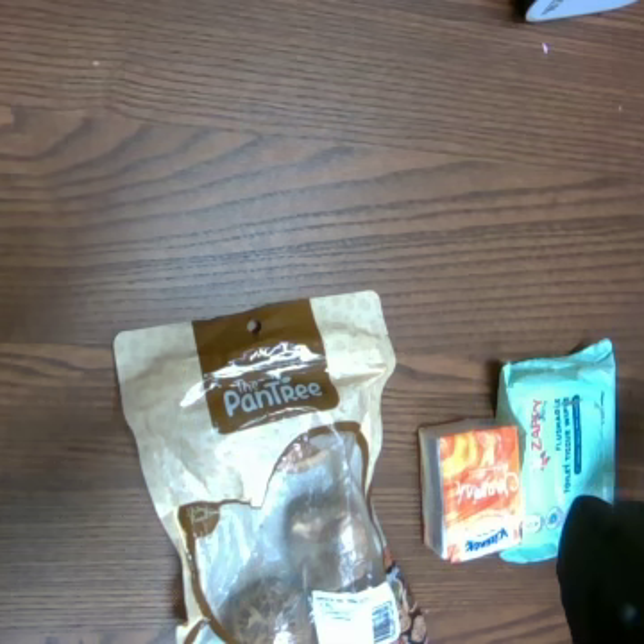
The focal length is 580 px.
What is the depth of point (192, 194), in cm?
31.9
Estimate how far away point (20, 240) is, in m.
0.303
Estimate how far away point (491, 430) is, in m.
0.336
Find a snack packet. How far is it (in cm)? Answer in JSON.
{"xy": [249, 385], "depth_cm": 30.8}
